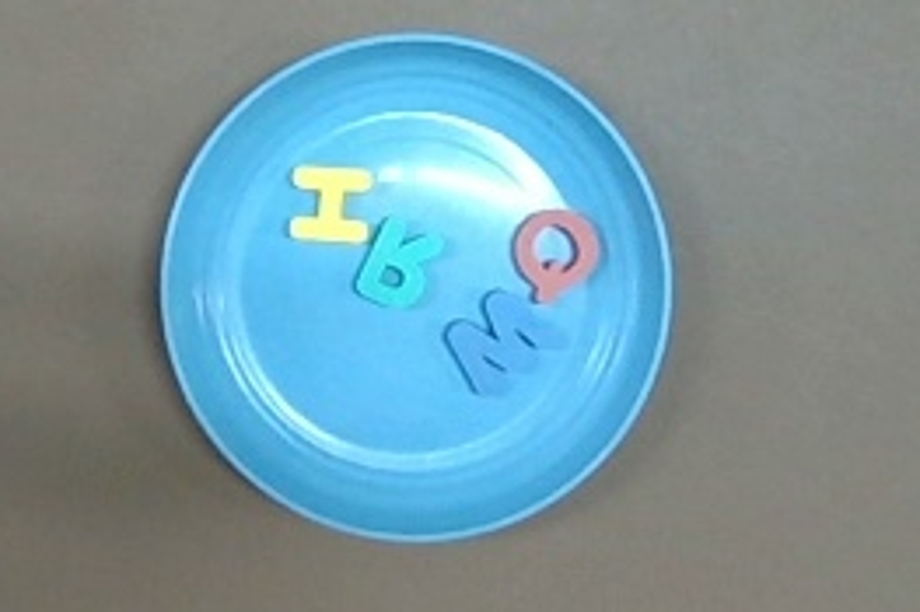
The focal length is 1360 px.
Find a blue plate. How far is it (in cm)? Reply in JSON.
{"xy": [351, 417], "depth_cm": 54.1}
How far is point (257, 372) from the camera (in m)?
0.54
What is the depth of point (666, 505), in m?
0.55
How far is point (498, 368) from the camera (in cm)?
54.0
